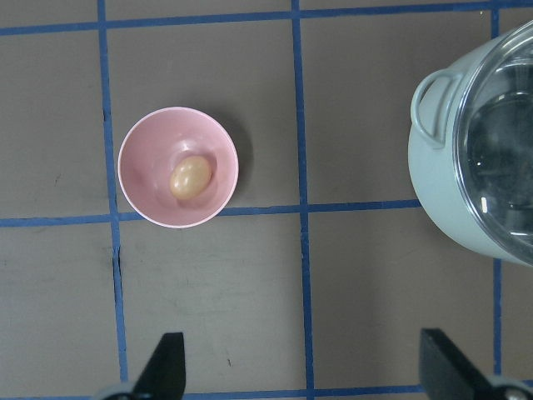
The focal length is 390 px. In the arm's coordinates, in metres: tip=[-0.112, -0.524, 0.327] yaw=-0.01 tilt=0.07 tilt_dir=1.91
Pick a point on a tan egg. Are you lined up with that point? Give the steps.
Tan egg: at (191, 174)
Where the gripper would land: (285, 236)
Error right in the image ≈ -0.111 m
Error up in the image ≈ 0.079 m
Image right, in the arm's axes = (cos(yaw), sin(yaw)) = (cos(-0.01), sin(-0.01)) = (1.000, -0.010)
Image up, in the arm's axes = (-sin(yaw), cos(yaw)) = (0.010, 1.000)
Move = error right × image right + error up × image up = -0.111 × (1.000, -0.010) + 0.079 × (0.010, 1.000) = (-0.110, 0.080) m
Goal = tip + move = (-0.112, -0.524) + (-0.110, 0.080) = (-0.222, -0.444) m
Distance to move = √((-0.110)² + 0.080²) = 0.136 m
Lined up (within 0.02 m)? 0.136 ≥ 0.02, so no
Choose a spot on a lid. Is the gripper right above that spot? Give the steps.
Lid: at (493, 135)
Where the gripper would land: (285, 236)
Error right in the image ≈ 0.236 m
Error up in the image ≈ 0.119 m
Image right, in the arm's axes = (cos(yaw), sin(yaw)) = (cos(-0.01), sin(-0.01)) = (1.000, -0.010)
Image up, in the arm's axes = (-sin(yaw), cos(yaw)) = (0.010, 1.000)
Move = error right × image right + error up × image up = 0.236 × (1.000, -0.010) + 0.119 × (0.010, 1.000) = (0.237, 0.117) m
Goal = tip + move = (-0.112, -0.524) + (0.237, 0.117) = (0.125, -0.407) m
Distance to move = √(0.237² + 0.117²) = 0.264 m
Lined up (within 0.02 m)? 0.264 ≥ 0.02, so no
